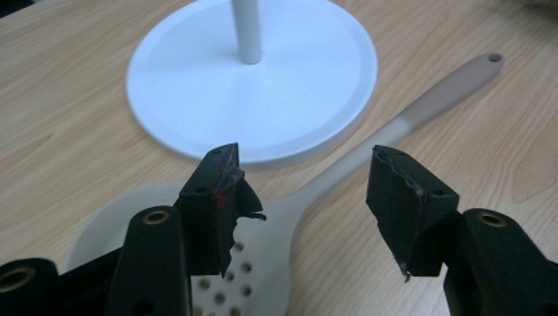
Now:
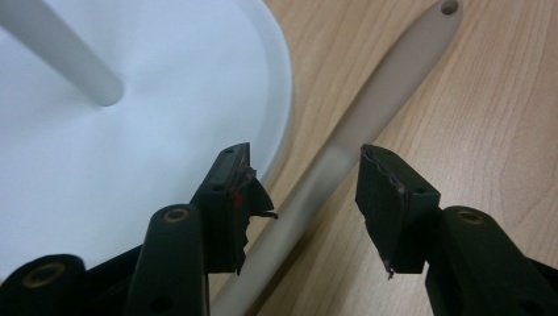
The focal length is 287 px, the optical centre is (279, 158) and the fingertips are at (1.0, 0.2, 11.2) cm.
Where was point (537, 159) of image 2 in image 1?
[545, 166]
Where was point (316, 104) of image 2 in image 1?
[388, 98]
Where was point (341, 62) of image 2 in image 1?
[410, 77]
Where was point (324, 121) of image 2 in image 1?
[391, 108]
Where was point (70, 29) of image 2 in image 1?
[256, 7]
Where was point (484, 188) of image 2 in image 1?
[501, 174]
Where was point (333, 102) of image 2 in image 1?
[400, 99]
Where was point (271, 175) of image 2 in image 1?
[347, 133]
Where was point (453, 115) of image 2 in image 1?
[486, 125]
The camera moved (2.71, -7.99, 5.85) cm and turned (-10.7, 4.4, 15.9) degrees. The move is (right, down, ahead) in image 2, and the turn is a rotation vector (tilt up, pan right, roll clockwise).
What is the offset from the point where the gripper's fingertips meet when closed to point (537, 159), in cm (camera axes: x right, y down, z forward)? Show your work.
Same point in image 1: (545, 166)
Lens distortion: small
Without the rotation = (545, 166) rotated by (10.7, -4.4, -15.9) degrees = (500, 45)
Shift in y = 45 - 159 = -114 px
Pixels from centre = 45 - 158 = -113 px
Depth = (focal length × move down - pixels from centre × move ahead) / shift = (287 × (-7.99) - (-113) × 5.85) / (-114) = (-2293.13 - (-661.05)) / (-114) = -1632.08 / (-114) = 14.3 cm
Right of the camera ≈ 13.0 cm
Down from the camera ≈ 0.1 cm
From the fingertips = (right, down, depth) - fingertips = (13.0, 0.1, 14.3) - (1.0, 0.2, 11.2) = (12.0, -0.1, 3.1) cm
Between the fingers? no
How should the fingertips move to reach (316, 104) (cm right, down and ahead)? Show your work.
Same point in image 1: (388, 98)
Lens distortion: small
Without the rotation = (388, 98) rotated by (10.7, -4.4, -15.9) degrees = (341, 15)
Shift in y = 15 - 104 = -89 px
Pixels from centre = 15 - 158 = -143 px
Depth = (focal length × move down - pixels from centre × move ahead) / shift = (287 × (-7.99) - (-143) × 5.85) / (-89) = (-2293.13 - (-836.55)) / (-89) = -1456.58 / (-89) = 16.4 cm
Right of the camera = (x - centre x) × depth / focal length = (316 - 279) × 16.4 / 287 = 2.1 cm
Down from the camera = (y - centre y) × depth / focal length = (104 - 158) × 16.4 / 287 = -3.1 cm
From the fingertips = (right, down, depth) - fingertips = (2.1, -3.1, 16.4) - (1.0, 0.2, 11.2) = (1.1, -3.3, 5.2) cm
Between the fingers? no
